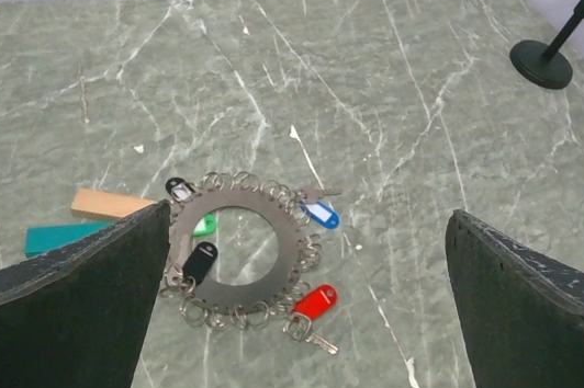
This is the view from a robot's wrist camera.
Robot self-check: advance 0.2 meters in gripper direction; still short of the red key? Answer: no
